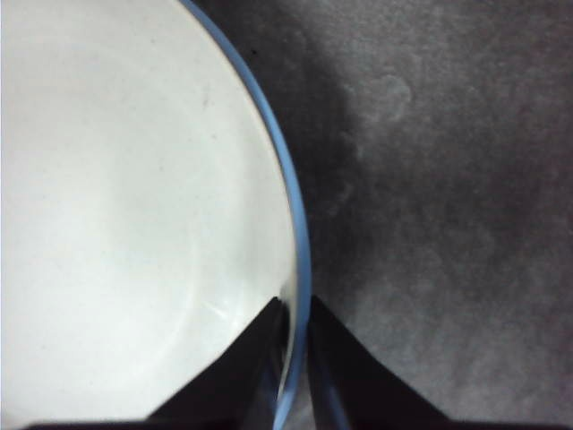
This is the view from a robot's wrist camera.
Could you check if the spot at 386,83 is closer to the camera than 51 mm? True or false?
false
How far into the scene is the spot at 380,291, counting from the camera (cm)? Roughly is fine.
13 cm
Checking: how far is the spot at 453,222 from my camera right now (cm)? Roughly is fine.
12 cm
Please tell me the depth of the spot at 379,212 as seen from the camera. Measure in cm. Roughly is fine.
13 cm
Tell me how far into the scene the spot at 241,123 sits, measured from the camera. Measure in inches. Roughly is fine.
5 in
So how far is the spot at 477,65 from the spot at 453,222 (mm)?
46 mm
